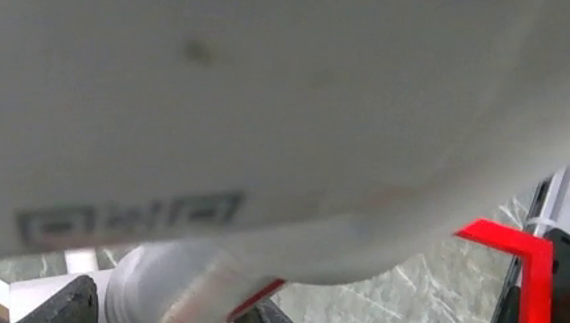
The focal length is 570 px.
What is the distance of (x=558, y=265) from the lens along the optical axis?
60.2 centimetres

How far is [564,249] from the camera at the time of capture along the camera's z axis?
619mm

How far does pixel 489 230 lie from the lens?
57.7 cm

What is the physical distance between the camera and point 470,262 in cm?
58.5

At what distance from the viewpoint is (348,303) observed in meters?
0.522

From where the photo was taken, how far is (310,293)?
1.687 ft

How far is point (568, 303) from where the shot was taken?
1.761 feet
